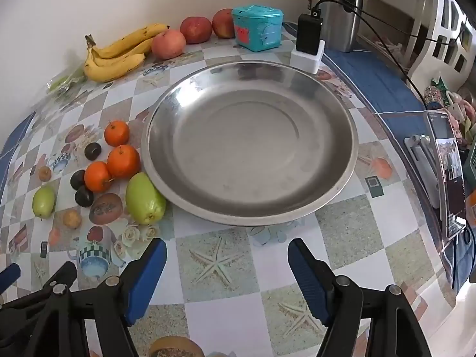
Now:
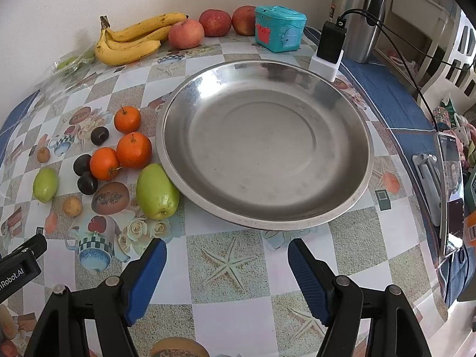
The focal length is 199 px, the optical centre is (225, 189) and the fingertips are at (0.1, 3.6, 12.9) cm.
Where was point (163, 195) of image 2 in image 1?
[149, 201]
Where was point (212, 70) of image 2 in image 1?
[192, 77]
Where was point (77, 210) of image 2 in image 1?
[76, 222]
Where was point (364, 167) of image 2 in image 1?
[348, 154]
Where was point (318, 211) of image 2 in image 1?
[303, 203]
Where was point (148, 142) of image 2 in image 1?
[135, 152]
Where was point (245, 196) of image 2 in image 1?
[230, 195]
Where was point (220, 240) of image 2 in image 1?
[207, 240]
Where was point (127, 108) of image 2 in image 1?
[115, 122]
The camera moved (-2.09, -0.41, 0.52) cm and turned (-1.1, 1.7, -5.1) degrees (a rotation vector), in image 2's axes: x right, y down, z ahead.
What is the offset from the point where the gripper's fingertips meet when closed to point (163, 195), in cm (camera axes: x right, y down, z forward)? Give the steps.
Match in image 1: (149, 201)
Lens distortion: too large to triangulate
Depth by eye ~ 15.7 cm
Right of the camera ~ -5.1 cm
Down from the camera ~ 0.5 cm
From the fingertips = (right, down, depth) - fingertips = (-5.1, 0.5, 15.7) - (0.1, 3.6, 12.9) = (-5.2, -3.1, 2.8) cm
Between the fingers? no
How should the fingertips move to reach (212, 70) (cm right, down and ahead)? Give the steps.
Match in image 1: (192, 77)
Lens distortion: too large to triangulate
Depth by eye ~ 23.1 cm
Right of the camera ~ -1.8 cm
Down from the camera ~ -15.9 cm
From the fingertips = (right, down, depth) - fingertips = (-1.8, -15.9, 23.1) - (0.1, 3.6, 12.9) = (-1.9, -19.5, 10.2) cm
Between the fingers? no
